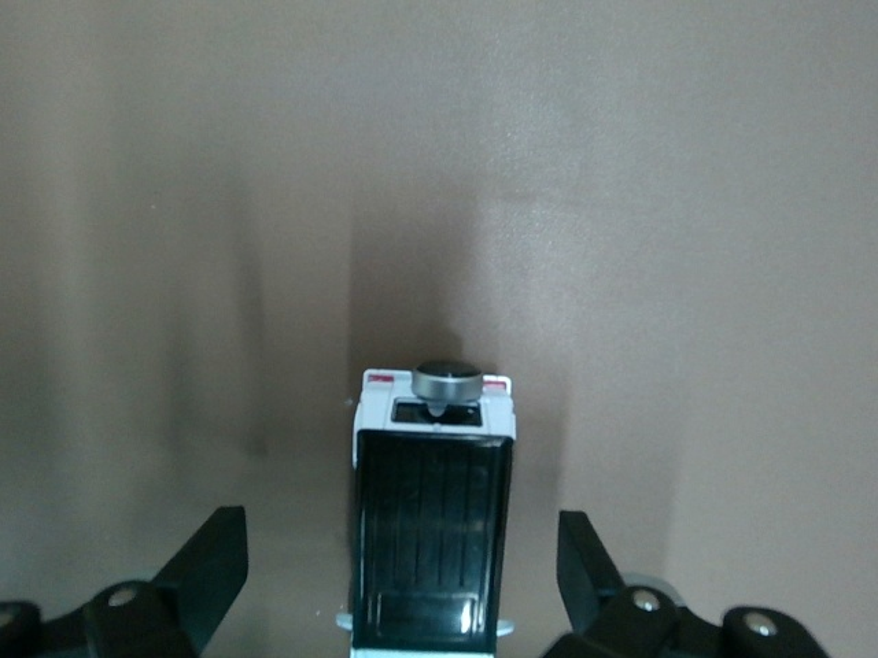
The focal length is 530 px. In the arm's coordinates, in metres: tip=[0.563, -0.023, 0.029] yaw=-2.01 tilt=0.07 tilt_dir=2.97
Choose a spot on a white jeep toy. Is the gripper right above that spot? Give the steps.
White jeep toy: at (431, 528)
Where the gripper would land: (407, 524)
Offset right in the image ≈ 0.007 m
Offset up in the image ≈ 0.006 m
Image right, in the arm's axes = (cos(yaw), sin(yaw)) = (cos(-2.01), sin(-2.01)) = (-0.425, -0.905)
Image up, in the arm's axes = (-sin(yaw), cos(yaw)) = (0.905, -0.425)
Move = offset right × image right + offset up × image up = 0.007 × (-0.425, -0.905) + 0.006 × (0.905, -0.425) = (0.002, -0.009) m
New position = tip + move = (0.563, -0.023) + (0.002, -0.009) = (0.565, -0.032) m
Distance to move = √(0.002² + (-0.009)²) = 0.009 m
Lined up (within 0.02 m)? 0.009 < 0.02, so yes
